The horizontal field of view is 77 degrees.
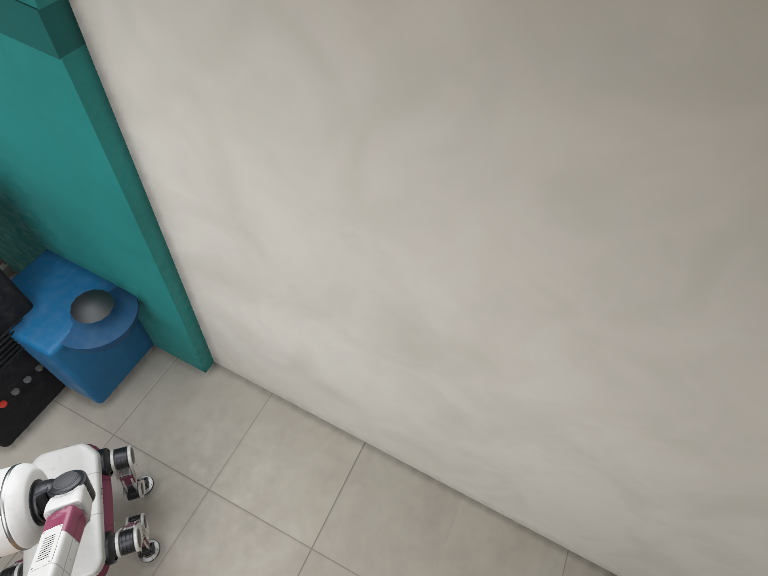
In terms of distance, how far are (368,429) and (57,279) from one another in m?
1.676

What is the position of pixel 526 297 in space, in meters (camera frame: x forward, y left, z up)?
(1.202, -0.354, -0.024)

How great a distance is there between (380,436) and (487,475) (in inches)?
22.64

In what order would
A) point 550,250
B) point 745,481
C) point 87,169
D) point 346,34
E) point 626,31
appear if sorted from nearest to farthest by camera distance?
point 626,31 < point 346,34 < point 550,250 < point 745,481 < point 87,169

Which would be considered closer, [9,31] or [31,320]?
[9,31]

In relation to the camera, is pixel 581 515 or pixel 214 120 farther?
pixel 581 515

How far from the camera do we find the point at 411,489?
2600mm

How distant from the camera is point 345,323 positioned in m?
1.739

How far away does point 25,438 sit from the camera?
2.497m

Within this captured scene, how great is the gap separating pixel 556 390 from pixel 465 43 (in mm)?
1042

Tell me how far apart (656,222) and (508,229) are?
28.6 cm

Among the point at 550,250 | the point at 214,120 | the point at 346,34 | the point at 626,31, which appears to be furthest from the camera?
the point at 214,120

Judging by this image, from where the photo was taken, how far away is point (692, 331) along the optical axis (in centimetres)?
104.6

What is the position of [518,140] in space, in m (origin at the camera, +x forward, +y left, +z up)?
(0.889, -0.247, 0.271)

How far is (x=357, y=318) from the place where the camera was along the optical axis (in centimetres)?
167.1

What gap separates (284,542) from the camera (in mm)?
2390

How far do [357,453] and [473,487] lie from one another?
2.112 feet

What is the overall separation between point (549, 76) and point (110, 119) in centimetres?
123.2

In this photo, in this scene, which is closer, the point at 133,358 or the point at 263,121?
the point at 263,121

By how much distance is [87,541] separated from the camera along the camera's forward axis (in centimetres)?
182.2

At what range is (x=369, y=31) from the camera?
85.9 centimetres

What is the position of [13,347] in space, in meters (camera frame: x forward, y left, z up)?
(2.196, 1.683, -0.270)

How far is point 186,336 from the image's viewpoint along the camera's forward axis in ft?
7.993
